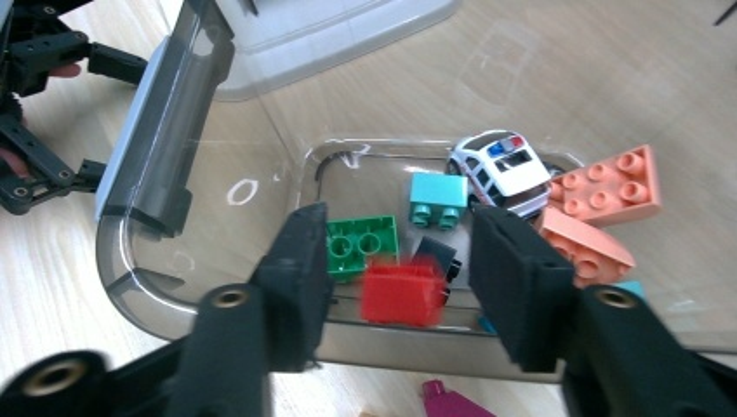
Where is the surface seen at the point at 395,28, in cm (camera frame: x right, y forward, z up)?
(2.3, 30.2, 14.6)

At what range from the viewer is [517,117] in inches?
10.65

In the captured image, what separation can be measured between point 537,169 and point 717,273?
0.131 meters

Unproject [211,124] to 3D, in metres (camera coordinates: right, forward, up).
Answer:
(-0.067, 0.163, 0.037)

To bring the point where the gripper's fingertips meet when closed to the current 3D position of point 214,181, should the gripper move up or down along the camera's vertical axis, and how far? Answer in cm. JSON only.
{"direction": "up", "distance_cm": 2.1}

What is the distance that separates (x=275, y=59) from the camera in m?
0.289

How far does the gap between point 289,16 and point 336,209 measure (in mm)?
174

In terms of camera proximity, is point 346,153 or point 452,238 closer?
point 452,238

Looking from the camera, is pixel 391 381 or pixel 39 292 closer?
pixel 391 381

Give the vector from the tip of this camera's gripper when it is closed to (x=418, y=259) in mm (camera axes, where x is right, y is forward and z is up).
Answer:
(18, 87, -18)

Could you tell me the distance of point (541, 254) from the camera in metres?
0.075

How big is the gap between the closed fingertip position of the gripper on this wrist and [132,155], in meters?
0.092

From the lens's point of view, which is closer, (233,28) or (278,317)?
(278,317)

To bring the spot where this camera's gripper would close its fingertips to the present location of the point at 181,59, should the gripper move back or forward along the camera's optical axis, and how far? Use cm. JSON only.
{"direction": "forward", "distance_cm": 3.1}

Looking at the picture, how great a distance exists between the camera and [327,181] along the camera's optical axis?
25.9 centimetres

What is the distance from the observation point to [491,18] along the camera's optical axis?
0.309m

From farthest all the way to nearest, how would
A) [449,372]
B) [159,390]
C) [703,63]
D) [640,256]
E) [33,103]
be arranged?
[33,103], [640,256], [703,63], [449,372], [159,390]

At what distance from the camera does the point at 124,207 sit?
0.117m

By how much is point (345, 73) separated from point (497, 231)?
0.241 metres

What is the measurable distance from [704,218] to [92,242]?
0.398 meters

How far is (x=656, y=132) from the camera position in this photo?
0.197 meters

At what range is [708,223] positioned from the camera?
236 millimetres

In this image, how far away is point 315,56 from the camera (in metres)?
0.291

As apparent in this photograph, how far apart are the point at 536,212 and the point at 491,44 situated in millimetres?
155

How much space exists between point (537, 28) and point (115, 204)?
12.53 inches

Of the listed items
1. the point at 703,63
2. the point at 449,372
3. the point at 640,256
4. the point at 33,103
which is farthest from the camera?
the point at 33,103

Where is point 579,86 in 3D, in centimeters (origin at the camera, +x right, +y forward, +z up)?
(14.7, 25.9, 8.6)
